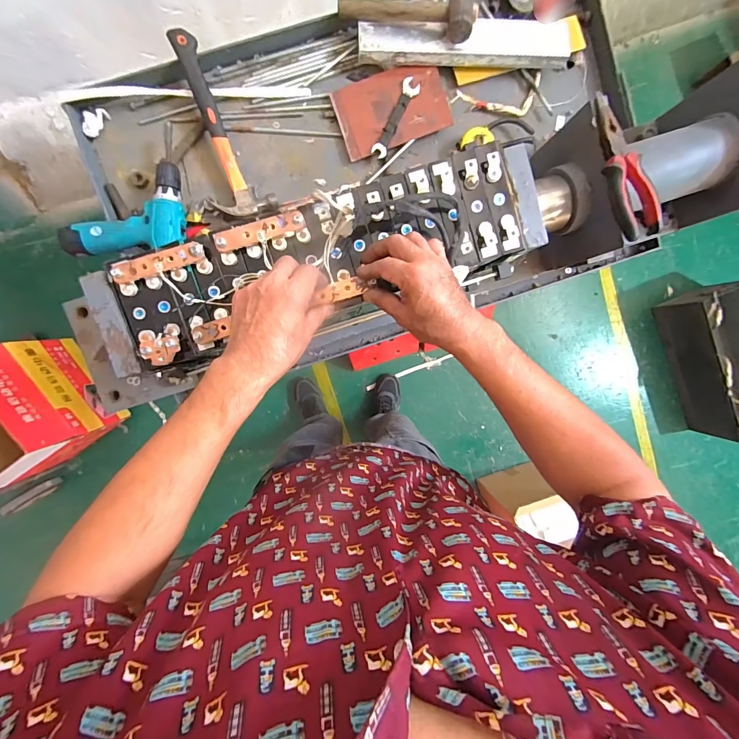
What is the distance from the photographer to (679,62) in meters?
1.34

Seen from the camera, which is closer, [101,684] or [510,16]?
[101,684]

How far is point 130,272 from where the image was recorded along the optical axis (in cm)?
41.1

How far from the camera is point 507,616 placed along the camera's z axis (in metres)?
0.21

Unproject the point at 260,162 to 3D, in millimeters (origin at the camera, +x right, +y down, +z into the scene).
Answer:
(-219, -417, 711)

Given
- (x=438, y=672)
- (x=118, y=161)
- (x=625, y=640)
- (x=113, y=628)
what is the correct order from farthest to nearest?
(x=118, y=161)
(x=113, y=628)
(x=625, y=640)
(x=438, y=672)

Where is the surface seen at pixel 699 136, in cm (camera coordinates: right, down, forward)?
(48.7, -34.3, 52.1)

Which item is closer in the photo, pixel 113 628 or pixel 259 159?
pixel 113 628

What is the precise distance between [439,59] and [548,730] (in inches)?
35.51

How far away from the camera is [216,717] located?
0.17m

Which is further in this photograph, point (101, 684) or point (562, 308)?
point (562, 308)

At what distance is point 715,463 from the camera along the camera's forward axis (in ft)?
5.33

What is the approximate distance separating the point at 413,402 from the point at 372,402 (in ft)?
0.58

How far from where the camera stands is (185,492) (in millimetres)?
317

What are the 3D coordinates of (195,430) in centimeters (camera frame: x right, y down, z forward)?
(-15.4, 5.4, 31.2)

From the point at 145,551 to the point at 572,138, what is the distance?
71.8cm

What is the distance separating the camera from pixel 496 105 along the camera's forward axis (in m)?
0.70

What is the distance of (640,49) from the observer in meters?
1.37

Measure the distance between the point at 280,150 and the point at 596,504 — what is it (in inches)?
30.90

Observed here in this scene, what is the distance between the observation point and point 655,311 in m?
1.50

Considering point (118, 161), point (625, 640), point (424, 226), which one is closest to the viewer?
point (625, 640)

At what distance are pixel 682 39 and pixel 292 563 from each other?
2.22 m

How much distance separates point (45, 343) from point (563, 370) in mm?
1943
